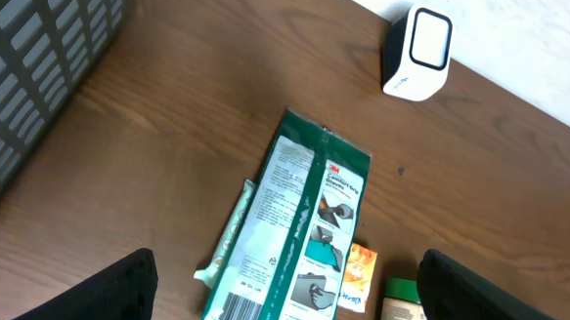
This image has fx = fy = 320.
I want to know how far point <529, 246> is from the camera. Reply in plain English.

Approximately 54.6 cm.

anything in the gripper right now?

No, the dark fingers at the bottom corners are apart with nothing clamped between them.

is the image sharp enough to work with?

Mostly yes, the larger shapes and pictures are clear, but the small print is too soft to read easily.

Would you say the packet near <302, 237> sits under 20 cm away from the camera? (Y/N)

N

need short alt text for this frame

Overhead view of a brown wood-look surface with a printed green and white package, a few smaller items and a black-and-white device near the top edge.

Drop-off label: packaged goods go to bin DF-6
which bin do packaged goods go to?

Bin DF-6

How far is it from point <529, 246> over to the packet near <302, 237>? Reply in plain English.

That's roughly 44.8 cm.

